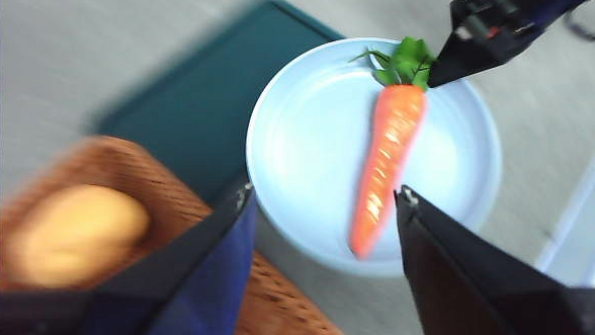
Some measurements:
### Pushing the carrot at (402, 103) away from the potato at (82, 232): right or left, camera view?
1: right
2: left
1

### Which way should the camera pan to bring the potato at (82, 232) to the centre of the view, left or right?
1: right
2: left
2

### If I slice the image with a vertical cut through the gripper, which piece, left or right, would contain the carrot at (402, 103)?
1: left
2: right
2

